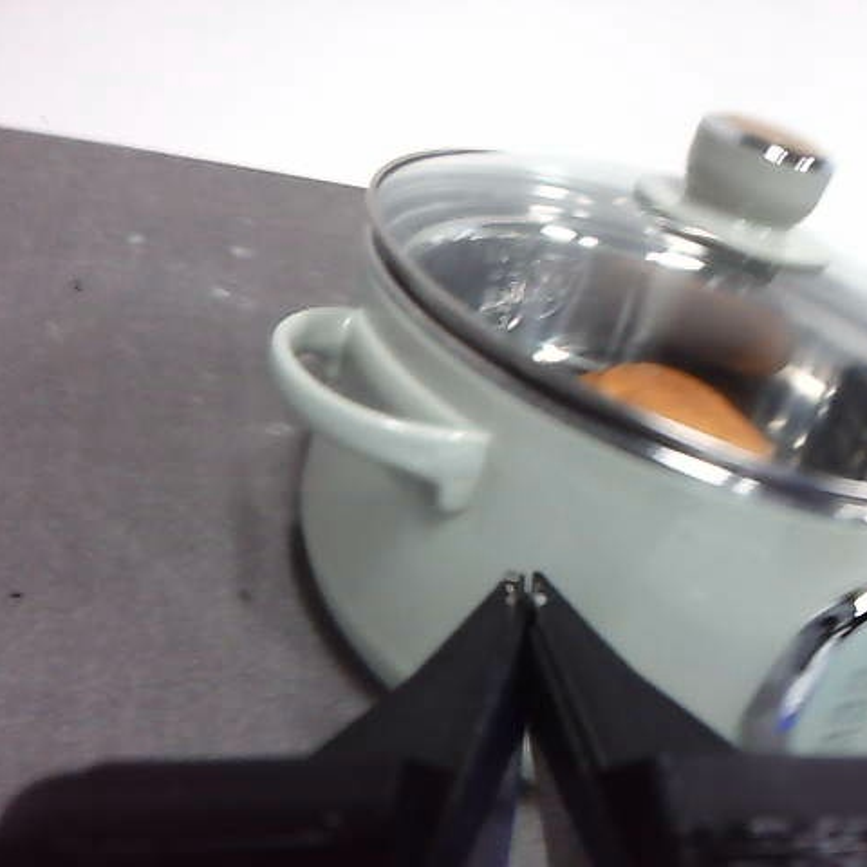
(1) How far should you strafe to line up with the side handle @ (376, 403) in cm? Tell me briefly.
Solution: 4.1 cm left to line up with the side handle @ (376, 403).
(2) gripper pushed 20 cm where it points... still short of the side handle @ (376, 403)? Reply YES or NO.
Solution: NO.
